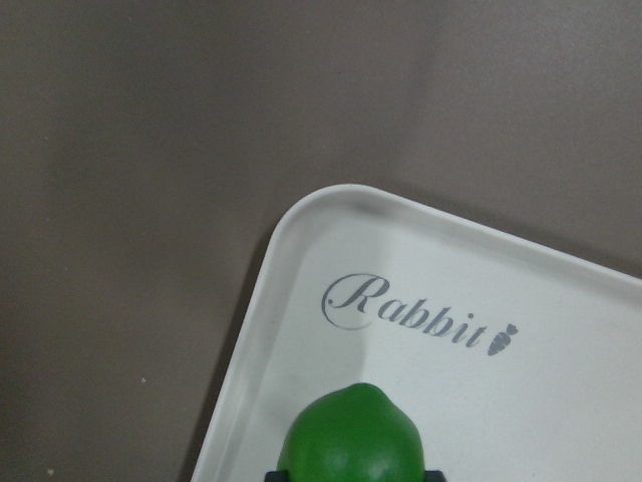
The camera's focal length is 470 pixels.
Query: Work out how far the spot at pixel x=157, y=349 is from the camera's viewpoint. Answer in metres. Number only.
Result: 0.213
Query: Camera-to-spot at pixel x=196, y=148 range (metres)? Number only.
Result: 0.204
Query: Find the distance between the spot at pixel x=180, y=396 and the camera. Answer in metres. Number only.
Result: 0.215
